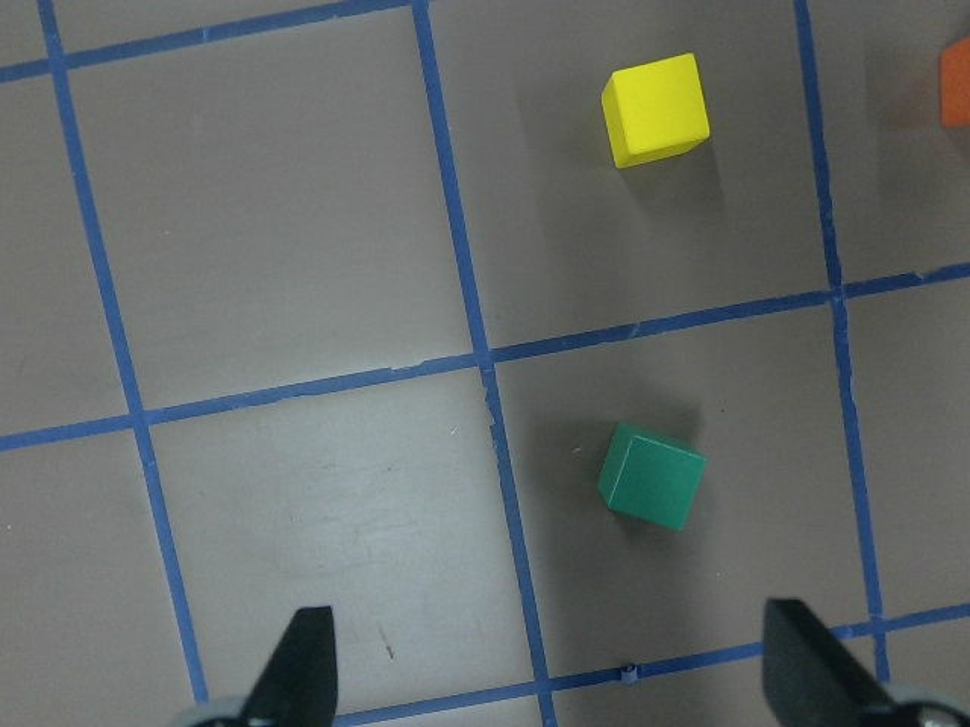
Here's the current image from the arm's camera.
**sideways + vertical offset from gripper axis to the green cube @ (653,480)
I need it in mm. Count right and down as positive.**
(89, 42)

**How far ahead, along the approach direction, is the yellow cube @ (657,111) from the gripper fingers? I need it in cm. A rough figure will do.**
27

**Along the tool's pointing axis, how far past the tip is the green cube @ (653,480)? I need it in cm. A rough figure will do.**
27

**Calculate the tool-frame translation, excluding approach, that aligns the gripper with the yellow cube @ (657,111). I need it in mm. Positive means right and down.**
(86, -180)

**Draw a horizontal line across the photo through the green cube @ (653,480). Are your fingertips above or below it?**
below

